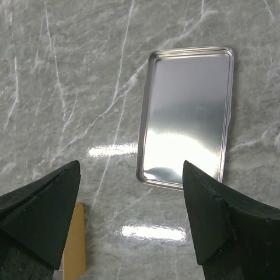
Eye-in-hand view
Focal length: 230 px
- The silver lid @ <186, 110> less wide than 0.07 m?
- no
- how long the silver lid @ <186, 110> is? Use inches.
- 7.9 in
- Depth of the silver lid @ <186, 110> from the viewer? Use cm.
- 32.0 cm
